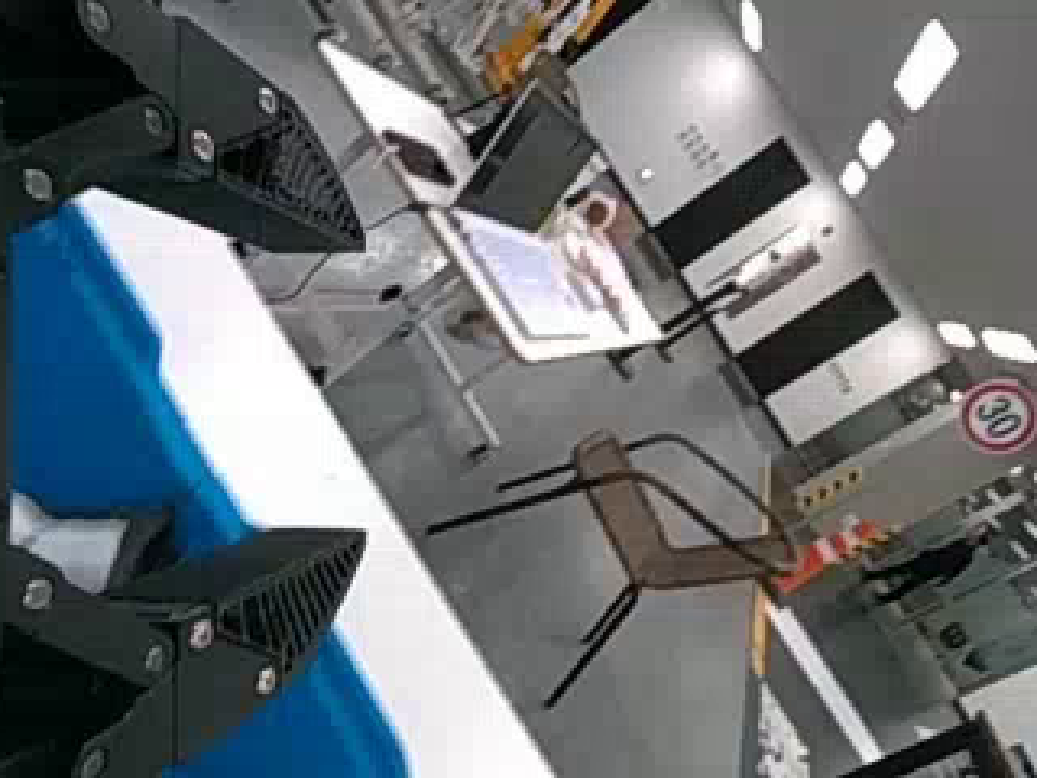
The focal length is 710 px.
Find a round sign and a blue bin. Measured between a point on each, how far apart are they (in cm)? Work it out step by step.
Round sign: pixel (1002, 413), depth ≈ 428.2 cm
Blue bin: pixel (105, 448), depth ≈ 27.2 cm
Gap across the image ≈ 265.7 cm
Depth gap = 428.2 − 27.2 = 401.0 cm
Straight-line distance = √(gap across the image² + depth gap²) = √(265.7² + 401.0²) = 481.0 cm
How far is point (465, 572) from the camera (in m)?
1.861
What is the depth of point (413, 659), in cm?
41.3
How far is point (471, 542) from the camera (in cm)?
197.2
